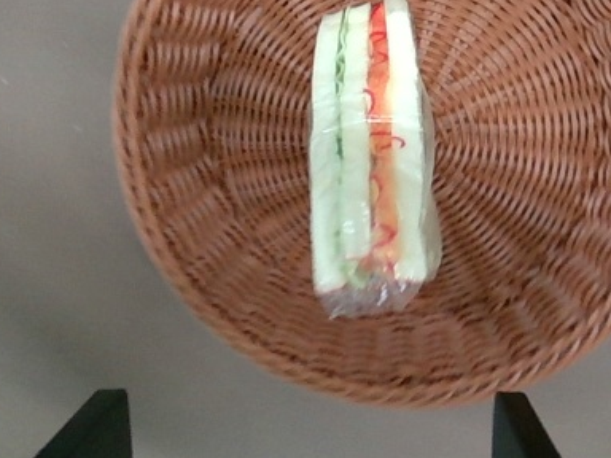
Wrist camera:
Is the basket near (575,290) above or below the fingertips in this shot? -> above
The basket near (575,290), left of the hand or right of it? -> right
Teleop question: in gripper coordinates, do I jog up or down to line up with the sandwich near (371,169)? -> up
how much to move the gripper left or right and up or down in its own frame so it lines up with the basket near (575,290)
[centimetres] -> 12.8 right; 2.3 down
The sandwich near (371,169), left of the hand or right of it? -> right
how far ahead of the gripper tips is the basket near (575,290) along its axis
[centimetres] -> 16.7
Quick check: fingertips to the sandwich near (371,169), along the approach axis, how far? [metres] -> 0.108
